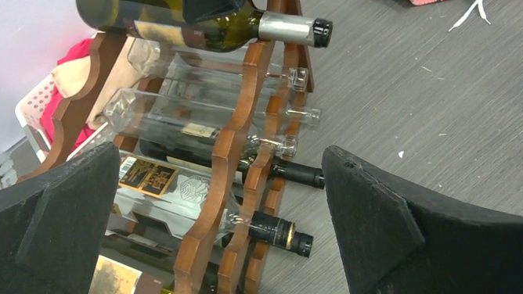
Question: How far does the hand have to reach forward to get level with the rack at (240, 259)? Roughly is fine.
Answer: 3cm ahead.

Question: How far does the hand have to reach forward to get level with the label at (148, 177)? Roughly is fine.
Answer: 11cm ahead.

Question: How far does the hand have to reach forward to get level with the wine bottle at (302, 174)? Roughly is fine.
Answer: 16cm ahead.

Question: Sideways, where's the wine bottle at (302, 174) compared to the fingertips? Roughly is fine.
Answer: Estimate: 11cm to the right.

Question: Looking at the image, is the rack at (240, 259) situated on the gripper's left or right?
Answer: Right, I think.

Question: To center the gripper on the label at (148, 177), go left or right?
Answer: For the label at (148, 177), it's left.

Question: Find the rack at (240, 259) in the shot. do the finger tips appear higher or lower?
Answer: The finger tips are higher in the shot.

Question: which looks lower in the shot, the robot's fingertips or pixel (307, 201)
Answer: In the shot, pixel (307, 201) appears lower than the robot's fingertips.

